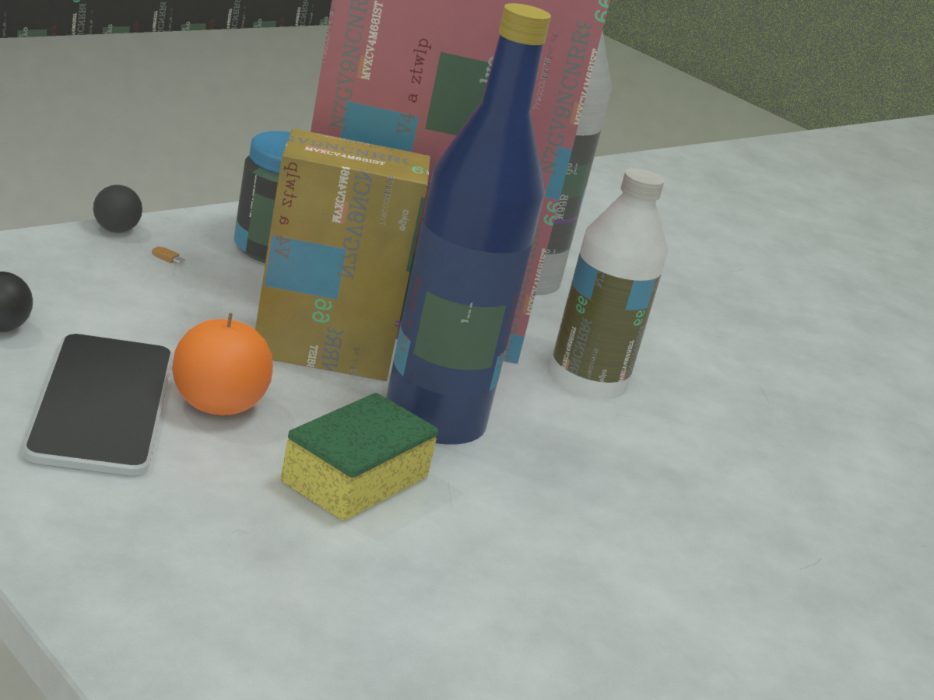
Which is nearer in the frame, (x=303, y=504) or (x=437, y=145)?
(x=303, y=504)

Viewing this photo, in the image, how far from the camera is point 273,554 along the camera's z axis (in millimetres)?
860

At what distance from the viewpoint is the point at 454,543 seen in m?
0.909

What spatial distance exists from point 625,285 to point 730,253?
1.327ft

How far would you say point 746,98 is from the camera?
181.37 inches

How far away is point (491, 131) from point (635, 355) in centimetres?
26.9

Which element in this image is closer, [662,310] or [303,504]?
[303,504]

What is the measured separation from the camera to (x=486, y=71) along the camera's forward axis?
3.390 ft

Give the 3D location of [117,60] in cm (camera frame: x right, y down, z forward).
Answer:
(-90.3, -74.8, 371.9)

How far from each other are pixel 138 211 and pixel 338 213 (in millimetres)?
254

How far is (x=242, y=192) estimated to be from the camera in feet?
3.920

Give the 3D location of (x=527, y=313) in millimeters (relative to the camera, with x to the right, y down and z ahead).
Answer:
(47, -28, 1119)

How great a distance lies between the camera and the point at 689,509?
39.42 inches

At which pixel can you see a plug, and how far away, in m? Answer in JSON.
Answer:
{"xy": [167, 255], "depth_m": 1.169}

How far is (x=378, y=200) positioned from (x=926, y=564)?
1.503ft

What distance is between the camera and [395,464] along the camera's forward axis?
3.025ft

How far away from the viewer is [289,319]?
3.441 feet
